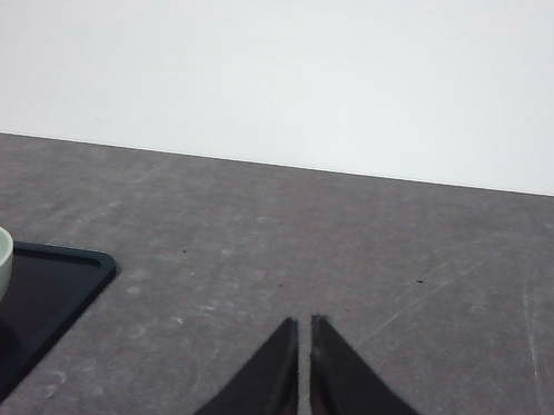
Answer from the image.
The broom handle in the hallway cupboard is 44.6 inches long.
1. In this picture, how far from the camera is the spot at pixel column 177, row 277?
Around 44.6 centimeters.
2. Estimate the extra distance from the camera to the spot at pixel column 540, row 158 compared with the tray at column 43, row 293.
The gap is 27.1 centimeters.
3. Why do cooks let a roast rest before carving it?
Resting helps the meat hold on to its juices, so fewer run out when it's sliced.
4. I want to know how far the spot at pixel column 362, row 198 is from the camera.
Roughly 64.9 centimeters.
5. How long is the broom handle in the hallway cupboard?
44.6 inches
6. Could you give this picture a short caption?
A mostly bare grey tabletop
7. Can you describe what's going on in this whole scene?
A mottled dark grey surface fills most of the view, with a plain white background behind it. At the left edge, part of a black tray is visible with a pale, rounded object cut off by the frame. Two dark, blurry gripper fingers point in from the bottom.
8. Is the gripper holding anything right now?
No, nothing
